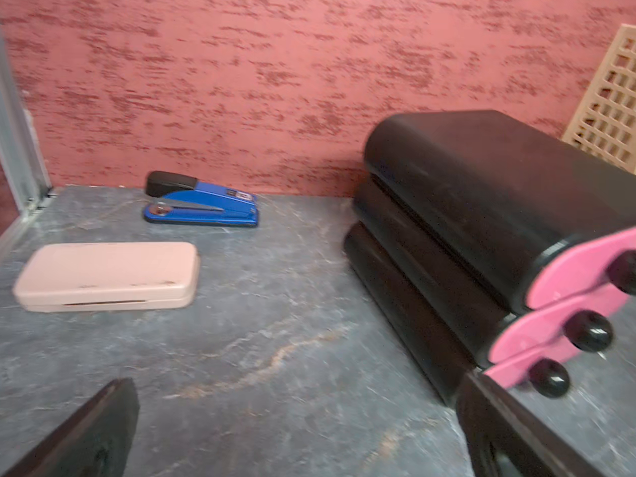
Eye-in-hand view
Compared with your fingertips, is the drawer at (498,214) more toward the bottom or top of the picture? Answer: Top
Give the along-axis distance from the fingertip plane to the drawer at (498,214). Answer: ~14.9 cm
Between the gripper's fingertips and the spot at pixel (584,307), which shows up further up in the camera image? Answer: The spot at pixel (584,307)
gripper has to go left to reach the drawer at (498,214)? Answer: No
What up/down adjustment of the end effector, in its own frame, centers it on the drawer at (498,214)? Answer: Down 3.0 cm
